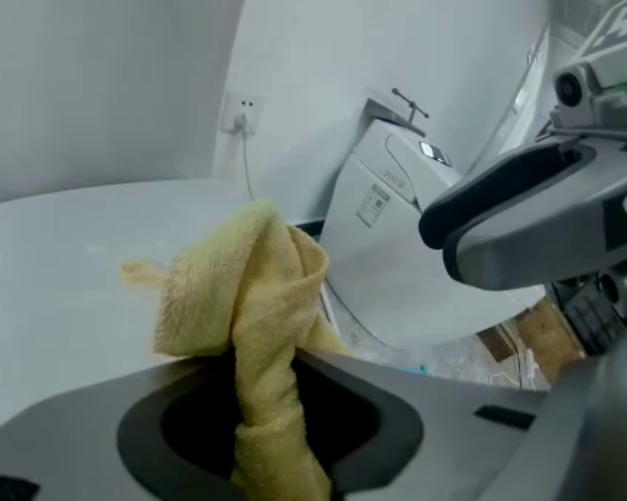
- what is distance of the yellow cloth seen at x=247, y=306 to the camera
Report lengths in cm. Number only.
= 9.2
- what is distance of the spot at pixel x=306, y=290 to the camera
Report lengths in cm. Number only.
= 10.8
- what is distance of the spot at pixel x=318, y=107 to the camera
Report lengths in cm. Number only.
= 50.0
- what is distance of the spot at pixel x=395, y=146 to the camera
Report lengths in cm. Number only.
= 51.6
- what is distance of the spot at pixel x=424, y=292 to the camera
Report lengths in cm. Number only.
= 55.5
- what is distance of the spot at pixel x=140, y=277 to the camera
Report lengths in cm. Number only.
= 11.1
